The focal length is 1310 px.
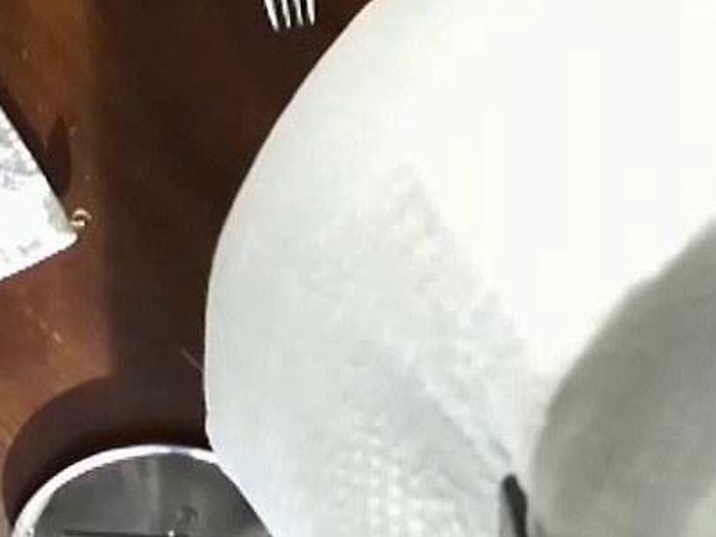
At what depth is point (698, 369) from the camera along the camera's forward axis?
13.4cm

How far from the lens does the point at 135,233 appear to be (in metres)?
0.716

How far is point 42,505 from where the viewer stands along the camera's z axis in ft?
2.577

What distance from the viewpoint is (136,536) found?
2.494 feet

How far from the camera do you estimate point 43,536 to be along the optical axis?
2.623 feet

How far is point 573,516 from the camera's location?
140 millimetres

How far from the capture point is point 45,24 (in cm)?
65.6

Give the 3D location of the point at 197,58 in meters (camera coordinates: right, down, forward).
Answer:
(-0.079, -0.103, 0.670)

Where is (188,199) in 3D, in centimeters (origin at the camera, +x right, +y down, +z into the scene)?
(-9.0, -3.5, 70.9)

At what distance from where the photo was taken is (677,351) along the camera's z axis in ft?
0.433

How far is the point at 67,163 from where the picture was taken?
0.692 meters

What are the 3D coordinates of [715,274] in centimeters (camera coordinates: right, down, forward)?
(3.5, 0.1, 12.7)
